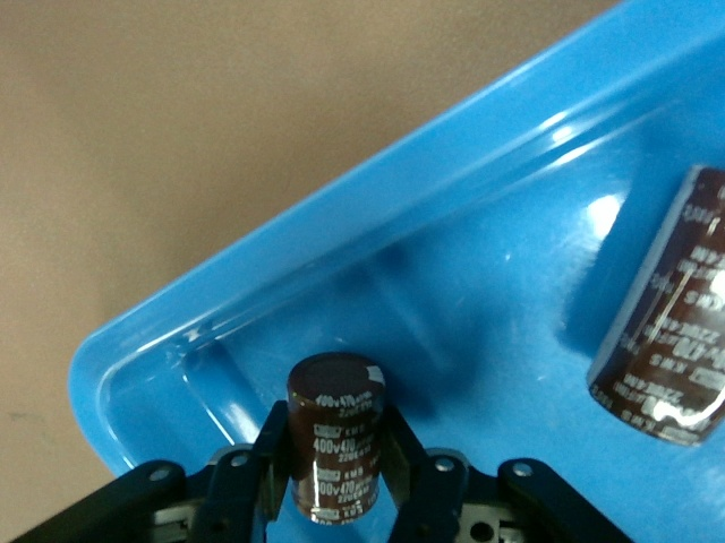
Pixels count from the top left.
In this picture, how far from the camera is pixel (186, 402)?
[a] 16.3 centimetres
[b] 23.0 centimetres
[a] 16.3 centimetres
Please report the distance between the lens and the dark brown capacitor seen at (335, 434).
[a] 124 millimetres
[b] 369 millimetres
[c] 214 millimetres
[a] 124 millimetres
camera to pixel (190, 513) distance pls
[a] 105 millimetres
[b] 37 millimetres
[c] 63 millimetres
[a] 105 millimetres
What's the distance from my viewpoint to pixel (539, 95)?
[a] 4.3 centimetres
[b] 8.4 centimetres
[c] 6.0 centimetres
[b] 8.4 centimetres
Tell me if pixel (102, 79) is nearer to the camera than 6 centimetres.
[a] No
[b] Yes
[a] No
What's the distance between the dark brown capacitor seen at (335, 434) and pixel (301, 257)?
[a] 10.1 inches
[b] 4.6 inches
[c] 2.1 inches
[c] 2.1 inches
